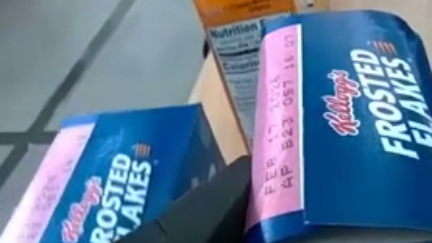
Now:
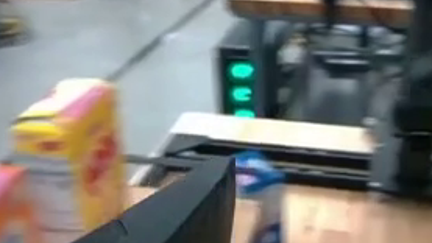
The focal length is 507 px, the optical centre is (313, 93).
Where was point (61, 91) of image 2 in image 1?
out of view
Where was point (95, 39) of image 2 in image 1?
out of view
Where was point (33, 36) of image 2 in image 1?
out of view
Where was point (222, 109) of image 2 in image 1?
out of view
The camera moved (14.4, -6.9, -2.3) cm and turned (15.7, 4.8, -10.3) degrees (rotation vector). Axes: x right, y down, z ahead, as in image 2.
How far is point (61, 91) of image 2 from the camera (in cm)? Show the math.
Same point in image 1: out of view, so can't triangulate
Depth by eye ≈ 37.3 cm
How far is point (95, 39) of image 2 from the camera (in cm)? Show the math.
Same point in image 1: out of view, so can't triangulate
Depth by eye ≈ 371.9 cm
